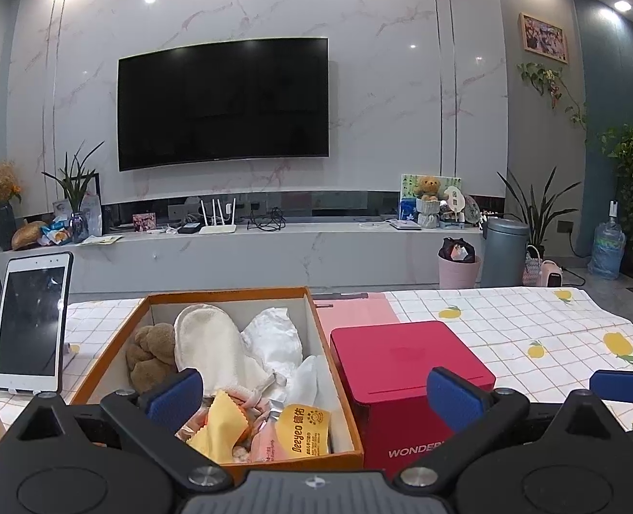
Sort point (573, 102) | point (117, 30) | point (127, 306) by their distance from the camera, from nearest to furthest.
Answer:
point (127, 306) < point (117, 30) < point (573, 102)

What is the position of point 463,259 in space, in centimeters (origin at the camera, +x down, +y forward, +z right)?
(0.4, 154.2, 65.8)

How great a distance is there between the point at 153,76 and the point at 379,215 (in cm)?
153.8

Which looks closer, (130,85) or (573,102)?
(130,85)

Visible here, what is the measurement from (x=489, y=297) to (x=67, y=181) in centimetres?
217.9

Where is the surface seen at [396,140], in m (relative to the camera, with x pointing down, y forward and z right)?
(-0.671, 1.975, 0.456)

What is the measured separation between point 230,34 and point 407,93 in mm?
1068

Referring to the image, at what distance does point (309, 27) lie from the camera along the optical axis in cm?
176.4

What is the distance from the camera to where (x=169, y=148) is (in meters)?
1.809

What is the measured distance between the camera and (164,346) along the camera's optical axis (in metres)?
0.337

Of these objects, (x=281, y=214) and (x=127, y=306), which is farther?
(x=281, y=214)

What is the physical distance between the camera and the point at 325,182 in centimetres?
202.1

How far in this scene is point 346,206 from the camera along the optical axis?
81.72 inches

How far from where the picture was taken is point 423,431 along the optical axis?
245 mm

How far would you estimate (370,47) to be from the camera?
71.43 inches

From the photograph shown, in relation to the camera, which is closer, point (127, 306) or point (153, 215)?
point (127, 306)

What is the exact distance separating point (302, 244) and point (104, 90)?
5.086 ft

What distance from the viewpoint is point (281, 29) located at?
5.772 ft

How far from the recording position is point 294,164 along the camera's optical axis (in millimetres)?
1978

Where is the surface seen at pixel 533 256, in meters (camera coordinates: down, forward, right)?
(-0.027, 1.881, 1.287)

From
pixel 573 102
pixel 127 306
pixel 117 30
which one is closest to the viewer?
pixel 127 306

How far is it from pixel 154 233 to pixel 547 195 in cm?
249.2

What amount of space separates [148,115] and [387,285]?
161.4cm
